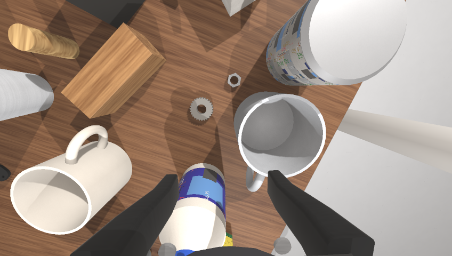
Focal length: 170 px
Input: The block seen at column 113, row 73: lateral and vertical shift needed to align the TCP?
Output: Left: 11.3 centimetres; up: 8.2 centimetres.
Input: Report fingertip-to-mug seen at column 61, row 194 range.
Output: 23.8 centimetres.
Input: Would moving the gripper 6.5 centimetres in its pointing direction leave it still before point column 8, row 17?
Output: Yep.
